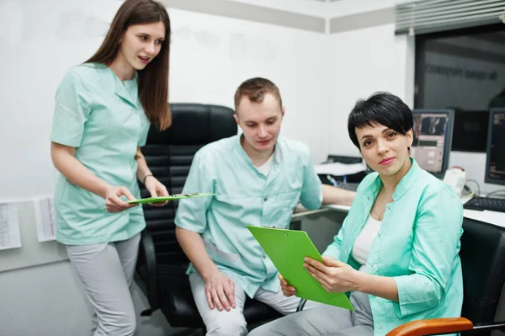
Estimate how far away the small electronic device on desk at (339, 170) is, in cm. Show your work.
Edges: (316, 165), (366, 173)
True span ≈ 29.8 cm
Apparent span = √((366 − 316)² + (173 − 165)²) = 51 px
Focal length ≈ 440 px
Depth = focal length × true span / apparent span = 440 × 29.8 / 51 = 257.1 cm
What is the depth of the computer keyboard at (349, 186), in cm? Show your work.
Edges: (337, 185), (357, 187)
True span ≈ 11.0 cm
Apparent span = √((357 − 337)² + (187 − 185)²) = 20 px
Depth = focal length × true span / apparent span = 440 × 11.0 / 20 = 242.0 cm
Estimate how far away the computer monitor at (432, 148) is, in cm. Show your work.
Edges: (441, 109), (438, 178)
True span ≈ 35.0 cm
Apparent span = √((441 − 438)² + (178 − 109)²) = 69 px
Depth = focal length × true span / apparent span = 440 × 35.0 / 69 = 223.2 cm
